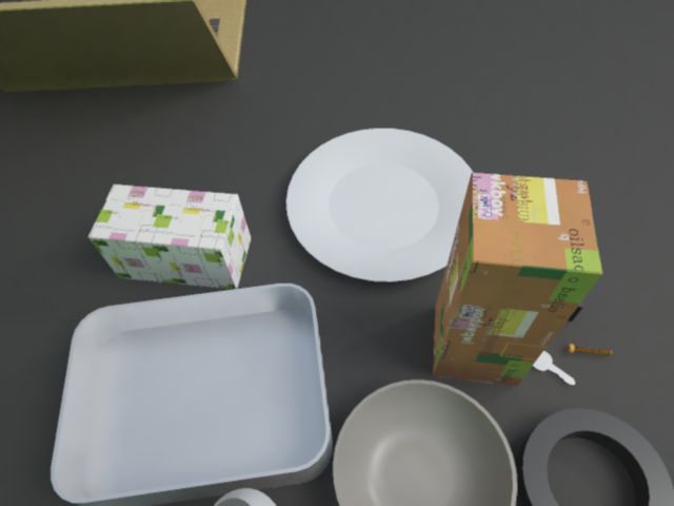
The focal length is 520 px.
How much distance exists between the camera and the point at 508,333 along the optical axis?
0.384 metres

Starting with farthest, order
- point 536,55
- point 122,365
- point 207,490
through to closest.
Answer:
point 536,55 → point 122,365 → point 207,490

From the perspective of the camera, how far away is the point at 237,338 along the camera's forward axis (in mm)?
501

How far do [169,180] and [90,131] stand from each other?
15.0 cm

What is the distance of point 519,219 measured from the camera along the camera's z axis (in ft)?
1.072

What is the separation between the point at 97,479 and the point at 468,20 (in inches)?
29.64

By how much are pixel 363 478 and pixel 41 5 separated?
538 millimetres

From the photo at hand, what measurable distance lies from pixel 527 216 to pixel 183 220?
1.023ft

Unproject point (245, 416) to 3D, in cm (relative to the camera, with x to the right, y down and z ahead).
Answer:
(-8.1, 14.6, 45.9)

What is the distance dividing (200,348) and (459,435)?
250mm

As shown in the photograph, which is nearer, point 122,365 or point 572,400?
point 572,400

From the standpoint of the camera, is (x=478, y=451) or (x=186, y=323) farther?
(x=186, y=323)

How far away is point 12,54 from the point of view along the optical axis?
609 millimetres

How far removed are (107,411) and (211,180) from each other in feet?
0.922

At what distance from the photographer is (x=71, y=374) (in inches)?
17.34

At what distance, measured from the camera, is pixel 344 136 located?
62.9 centimetres

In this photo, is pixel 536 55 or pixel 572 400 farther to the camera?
pixel 536 55

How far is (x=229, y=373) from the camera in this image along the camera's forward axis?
1.581 feet

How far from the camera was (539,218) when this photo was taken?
327 mm

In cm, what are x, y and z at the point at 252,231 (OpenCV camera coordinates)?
(-9.4, -2.4, 57.5)

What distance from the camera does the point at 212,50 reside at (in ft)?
2.042

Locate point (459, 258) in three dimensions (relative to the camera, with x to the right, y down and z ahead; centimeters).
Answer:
(8.7, 0.4, 36.8)

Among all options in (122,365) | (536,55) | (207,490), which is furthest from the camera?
(536,55)
